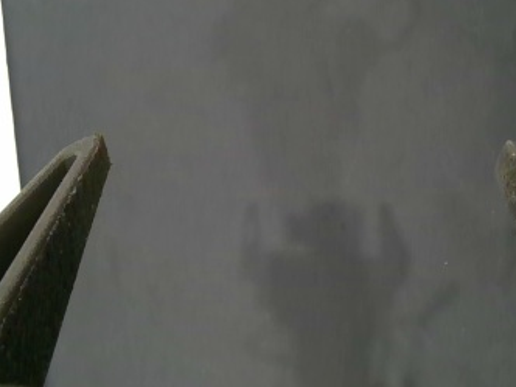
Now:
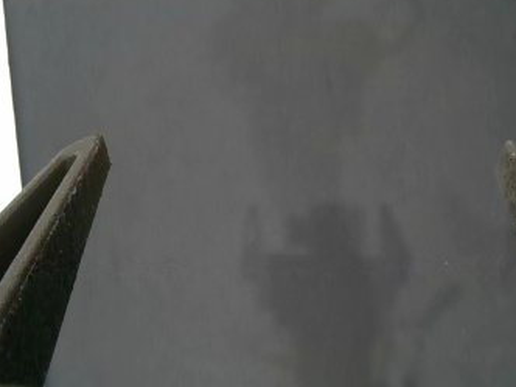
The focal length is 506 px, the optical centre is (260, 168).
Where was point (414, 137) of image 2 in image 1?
[413, 137]
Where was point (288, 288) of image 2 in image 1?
[287, 288]
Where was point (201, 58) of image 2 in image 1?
[200, 57]
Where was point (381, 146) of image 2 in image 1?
[381, 146]
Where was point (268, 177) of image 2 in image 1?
[267, 177]
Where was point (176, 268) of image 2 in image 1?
[175, 268]
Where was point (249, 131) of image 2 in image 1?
[248, 130]
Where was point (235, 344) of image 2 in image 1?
[234, 344]
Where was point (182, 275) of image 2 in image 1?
[181, 275]
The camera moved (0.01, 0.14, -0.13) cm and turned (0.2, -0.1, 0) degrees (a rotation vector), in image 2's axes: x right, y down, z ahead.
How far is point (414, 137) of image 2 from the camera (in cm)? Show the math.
Match in image 1: (413, 137)
Lens distortion: small
Without the rotation = (413, 137) rotated by (-0.2, 0.1, 0) degrees = (414, 139)
Parallax in y = 139 − 137 = 2 px, too small to triangulate
Estimated depth ≈ 41.0 cm
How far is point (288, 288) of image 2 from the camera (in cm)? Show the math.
Match in image 1: (287, 288)
Lens distortion: small
Without the rotation = (287, 288) rotated by (-0.2, 0.1, 0) degrees = (288, 290)
Parallax in y = 290 − 288 = 2 px, too small to triangulate
Estimated depth ≈ 42.0 cm
